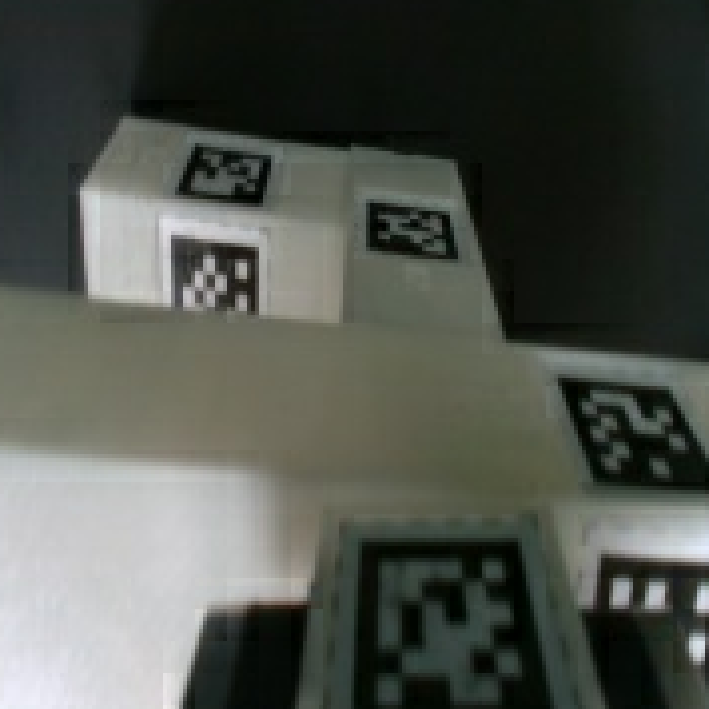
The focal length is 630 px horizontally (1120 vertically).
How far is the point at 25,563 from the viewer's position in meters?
0.093

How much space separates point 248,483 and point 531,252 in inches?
4.54

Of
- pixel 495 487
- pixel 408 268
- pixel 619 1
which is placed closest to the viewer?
pixel 495 487

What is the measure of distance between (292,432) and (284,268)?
0.061m

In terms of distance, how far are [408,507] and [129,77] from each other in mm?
121

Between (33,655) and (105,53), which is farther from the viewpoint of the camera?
(105,53)

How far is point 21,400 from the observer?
3.79 inches

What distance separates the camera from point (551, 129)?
17.1 centimetres

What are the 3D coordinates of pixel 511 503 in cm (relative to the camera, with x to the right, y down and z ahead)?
(2.2, 1.2, 8.7)

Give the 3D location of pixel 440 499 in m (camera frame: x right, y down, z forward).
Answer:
(0.012, 0.011, 0.087)

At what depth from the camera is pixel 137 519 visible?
91mm

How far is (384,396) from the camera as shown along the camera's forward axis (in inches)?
3.94

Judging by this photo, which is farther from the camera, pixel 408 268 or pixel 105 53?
pixel 105 53

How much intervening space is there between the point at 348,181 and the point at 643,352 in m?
0.095

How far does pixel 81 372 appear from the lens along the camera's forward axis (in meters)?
0.101

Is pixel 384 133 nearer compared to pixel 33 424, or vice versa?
pixel 33 424

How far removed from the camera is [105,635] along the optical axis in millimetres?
95

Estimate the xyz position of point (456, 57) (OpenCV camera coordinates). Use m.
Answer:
(0.028, -0.045, 0.168)

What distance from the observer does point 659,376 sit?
0.103 meters

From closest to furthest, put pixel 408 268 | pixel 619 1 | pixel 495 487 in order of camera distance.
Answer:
pixel 495 487
pixel 408 268
pixel 619 1

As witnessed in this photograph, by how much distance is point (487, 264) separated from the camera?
181 millimetres

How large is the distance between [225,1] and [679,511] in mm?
129

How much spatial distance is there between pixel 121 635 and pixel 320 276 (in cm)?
7.1
